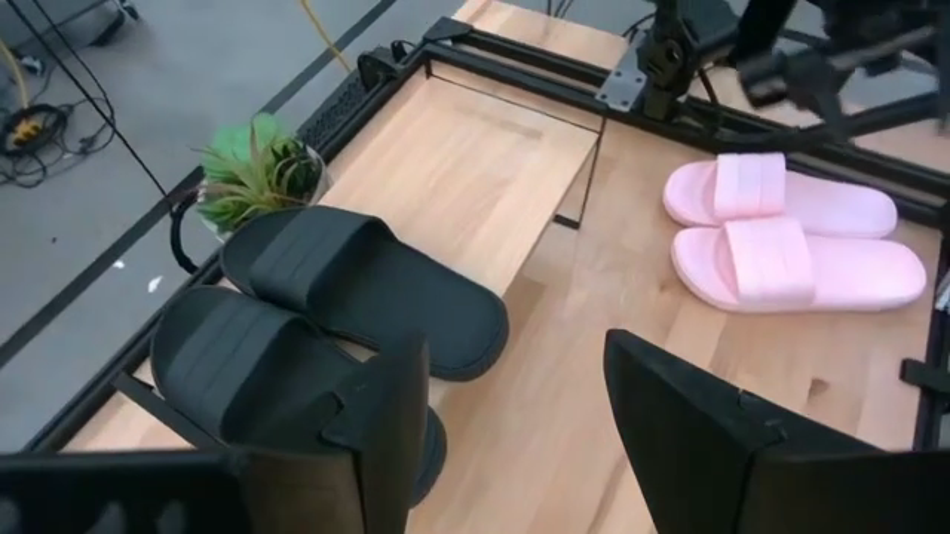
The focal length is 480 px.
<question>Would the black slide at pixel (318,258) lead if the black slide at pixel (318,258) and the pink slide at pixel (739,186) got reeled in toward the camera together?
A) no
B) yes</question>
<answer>B</answer>
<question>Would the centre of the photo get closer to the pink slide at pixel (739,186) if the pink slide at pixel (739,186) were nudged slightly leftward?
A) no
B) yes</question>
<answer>B</answer>
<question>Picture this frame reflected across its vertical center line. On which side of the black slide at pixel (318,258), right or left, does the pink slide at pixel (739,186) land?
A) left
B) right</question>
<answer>A</answer>
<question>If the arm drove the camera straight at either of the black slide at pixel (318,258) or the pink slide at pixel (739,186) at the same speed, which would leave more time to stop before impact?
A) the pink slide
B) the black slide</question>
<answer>A</answer>
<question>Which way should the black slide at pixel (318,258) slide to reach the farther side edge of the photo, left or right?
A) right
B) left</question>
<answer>A</answer>
